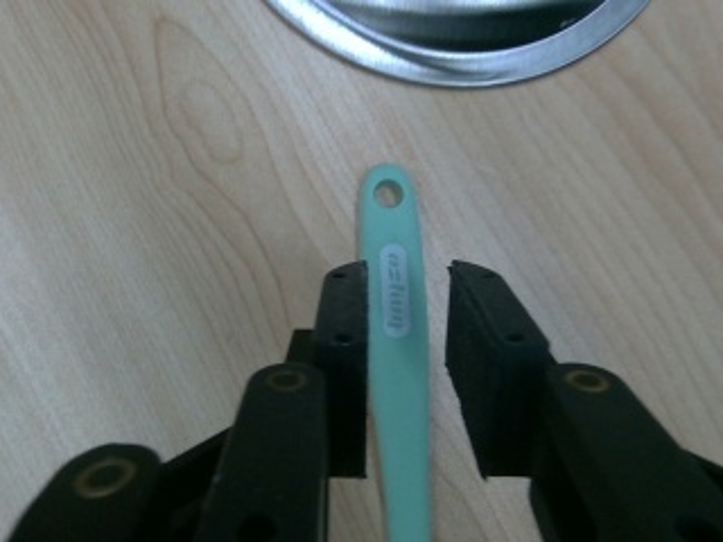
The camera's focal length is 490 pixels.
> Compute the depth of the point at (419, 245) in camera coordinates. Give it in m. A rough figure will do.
0.14 m.
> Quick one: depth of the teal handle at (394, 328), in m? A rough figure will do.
0.13 m.
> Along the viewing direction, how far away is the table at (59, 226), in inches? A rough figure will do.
5 in.
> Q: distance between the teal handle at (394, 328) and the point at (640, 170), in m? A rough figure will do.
0.09 m.
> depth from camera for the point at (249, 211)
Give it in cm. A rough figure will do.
14 cm.
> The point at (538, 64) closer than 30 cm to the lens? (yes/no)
Yes.
